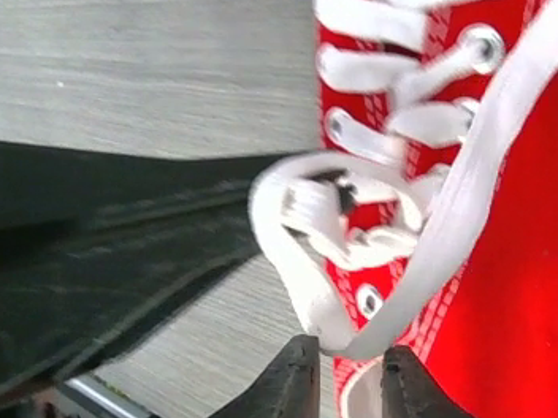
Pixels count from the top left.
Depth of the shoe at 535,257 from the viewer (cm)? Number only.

15.9

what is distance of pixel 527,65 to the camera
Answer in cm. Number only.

13.4

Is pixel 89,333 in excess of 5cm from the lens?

yes

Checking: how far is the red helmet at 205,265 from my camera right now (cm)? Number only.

not found

